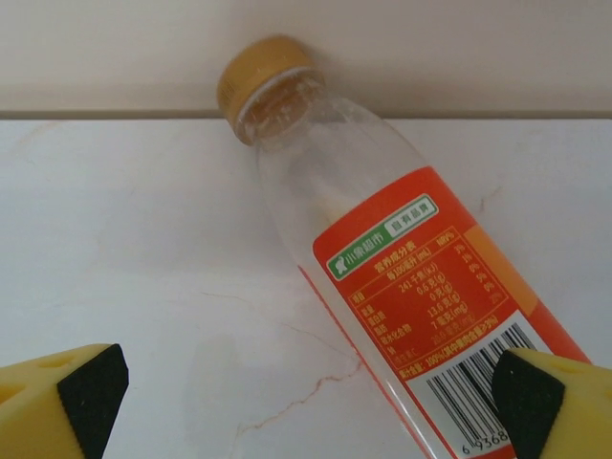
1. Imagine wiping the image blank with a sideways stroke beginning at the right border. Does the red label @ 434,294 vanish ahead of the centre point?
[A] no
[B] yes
[B] yes
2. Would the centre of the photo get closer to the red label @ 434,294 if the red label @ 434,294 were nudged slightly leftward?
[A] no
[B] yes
[B] yes
